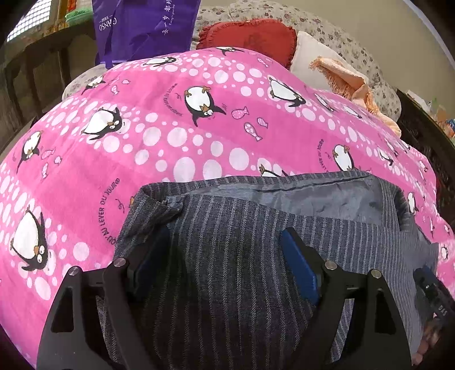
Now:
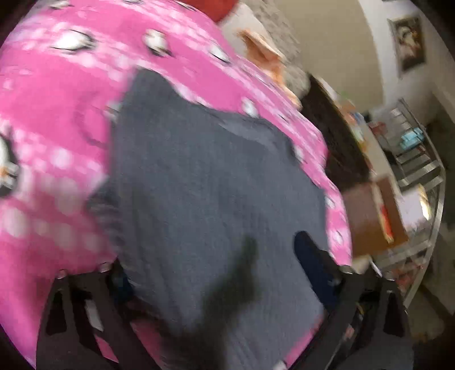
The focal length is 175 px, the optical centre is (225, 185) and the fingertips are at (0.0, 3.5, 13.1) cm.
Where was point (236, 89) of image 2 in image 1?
[316, 135]
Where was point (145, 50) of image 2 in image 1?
[184, 115]
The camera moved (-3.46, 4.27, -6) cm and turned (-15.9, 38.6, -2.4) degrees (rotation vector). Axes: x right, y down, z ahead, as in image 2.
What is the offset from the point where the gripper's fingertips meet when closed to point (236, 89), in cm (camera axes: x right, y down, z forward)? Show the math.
In image 1: (316, 135)
Lens distortion: too large to triangulate
Depth: about 25.3 cm
Right of the camera: about 1.8 cm
Down from the camera: about -15.5 cm
Offset = (right, down, depth) - fingertips = (1.8, -15.5, 25.3) - (0.0, 3.5, 13.1) = (1.8, -19.0, 12.2) cm
Would the fingertips close on that exact spot? no
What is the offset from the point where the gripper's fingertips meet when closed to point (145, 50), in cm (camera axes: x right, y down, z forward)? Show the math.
In image 1: (184, 115)
Lens distortion: too large to triangulate
Depth: about 14.2 cm
Right of the camera: about -9.3 cm
Down from the camera: about -15.6 cm
Offset = (right, down, depth) - fingertips = (-9.3, -15.6, 14.2) - (0.0, 3.5, 13.1) = (-9.3, -19.1, 1.1) cm
Would the fingertips close on that exact spot? no
